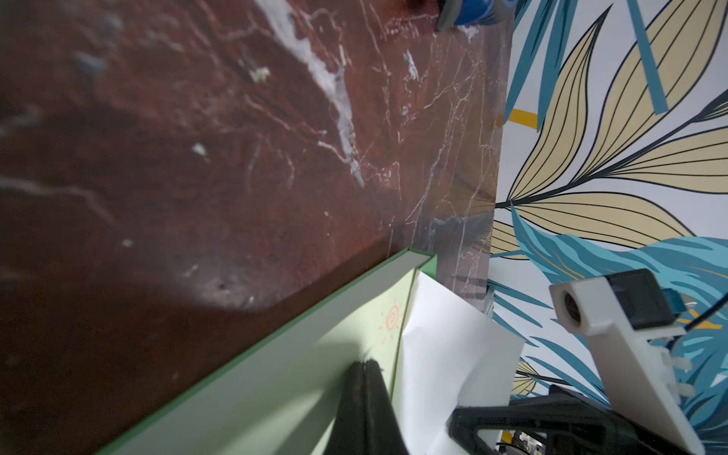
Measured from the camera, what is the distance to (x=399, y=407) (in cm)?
12.1

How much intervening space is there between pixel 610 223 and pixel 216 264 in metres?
0.455

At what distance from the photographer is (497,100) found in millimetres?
259

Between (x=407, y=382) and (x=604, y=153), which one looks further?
(x=604, y=153)

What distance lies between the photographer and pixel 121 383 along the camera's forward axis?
51mm

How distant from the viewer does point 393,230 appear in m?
0.131

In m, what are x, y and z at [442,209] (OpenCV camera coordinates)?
(0.057, -0.012, 0.184)

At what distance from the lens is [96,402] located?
0.049 metres

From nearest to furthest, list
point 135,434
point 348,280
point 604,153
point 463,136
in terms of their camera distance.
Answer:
1. point 135,434
2. point 348,280
3. point 463,136
4. point 604,153

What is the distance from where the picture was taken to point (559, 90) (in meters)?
0.313

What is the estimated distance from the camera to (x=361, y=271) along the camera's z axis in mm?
114

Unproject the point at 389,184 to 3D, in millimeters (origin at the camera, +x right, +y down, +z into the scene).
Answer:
(13, -19, 120)

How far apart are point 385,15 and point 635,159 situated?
37.0 centimetres

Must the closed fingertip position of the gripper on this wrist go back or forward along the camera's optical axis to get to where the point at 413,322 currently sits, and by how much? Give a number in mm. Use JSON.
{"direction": "forward", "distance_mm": 27}

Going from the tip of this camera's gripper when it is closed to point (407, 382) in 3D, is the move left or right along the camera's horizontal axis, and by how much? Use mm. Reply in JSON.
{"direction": "right", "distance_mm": 21}

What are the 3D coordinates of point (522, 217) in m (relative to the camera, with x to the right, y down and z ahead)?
(0.251, -0.013, 0.401)

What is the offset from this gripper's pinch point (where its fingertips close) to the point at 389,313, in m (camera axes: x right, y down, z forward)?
(0.011, -0.016, 0.013)

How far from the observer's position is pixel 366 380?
0.267ft

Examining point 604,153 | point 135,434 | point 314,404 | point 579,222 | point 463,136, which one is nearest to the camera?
point 135,434

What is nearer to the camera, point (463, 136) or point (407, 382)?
point (407, 382)

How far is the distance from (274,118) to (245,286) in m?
0.043

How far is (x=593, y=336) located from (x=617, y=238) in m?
0.262

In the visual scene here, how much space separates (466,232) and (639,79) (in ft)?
0.809

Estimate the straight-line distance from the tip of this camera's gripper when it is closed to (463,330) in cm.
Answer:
8.6

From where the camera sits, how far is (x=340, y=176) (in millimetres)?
92

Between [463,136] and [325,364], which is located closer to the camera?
[325,364]

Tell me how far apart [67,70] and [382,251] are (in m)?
0.108
